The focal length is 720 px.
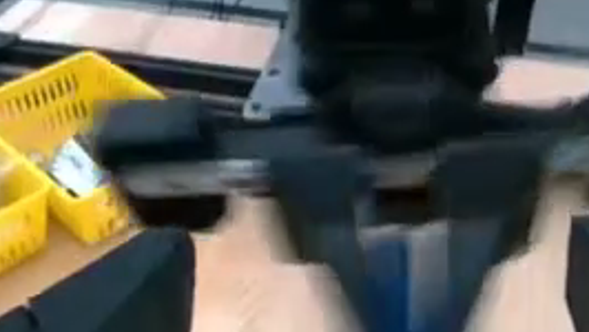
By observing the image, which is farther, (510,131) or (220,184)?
(220,184)

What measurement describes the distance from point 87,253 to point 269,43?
298mm

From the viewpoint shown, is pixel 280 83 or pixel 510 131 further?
pixel 280 83

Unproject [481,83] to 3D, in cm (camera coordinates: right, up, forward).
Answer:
(5.4, 2.4, 20.4)

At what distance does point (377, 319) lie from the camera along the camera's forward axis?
17.7cm

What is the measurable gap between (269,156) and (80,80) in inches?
16.26

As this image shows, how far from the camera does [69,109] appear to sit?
1.903 feet

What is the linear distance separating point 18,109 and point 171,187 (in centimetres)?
37.7

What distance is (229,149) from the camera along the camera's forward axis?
0.21m

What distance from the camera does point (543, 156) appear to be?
0.19 m

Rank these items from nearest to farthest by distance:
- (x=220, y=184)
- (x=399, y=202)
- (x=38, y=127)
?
(x=399, y=202), (x=220, y=184), (x=38, y=127)

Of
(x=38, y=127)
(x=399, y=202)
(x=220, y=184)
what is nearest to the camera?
(x=399, y=202)

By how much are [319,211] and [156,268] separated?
107 millimetres

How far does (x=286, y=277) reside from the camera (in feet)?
1.55

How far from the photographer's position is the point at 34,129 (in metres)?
0.56

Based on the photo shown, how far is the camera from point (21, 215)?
45.2 cm

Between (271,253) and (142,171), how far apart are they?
28.5cm

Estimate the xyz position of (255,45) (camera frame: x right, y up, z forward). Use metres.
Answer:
(-0.037, 0.118, 0.691)

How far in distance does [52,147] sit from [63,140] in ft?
0.03

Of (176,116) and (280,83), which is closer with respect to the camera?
(176,116)

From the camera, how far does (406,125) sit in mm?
194

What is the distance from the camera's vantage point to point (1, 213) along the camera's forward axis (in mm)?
440

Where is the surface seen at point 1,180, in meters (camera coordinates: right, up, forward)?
(-0.189, -0.009, 0.468)
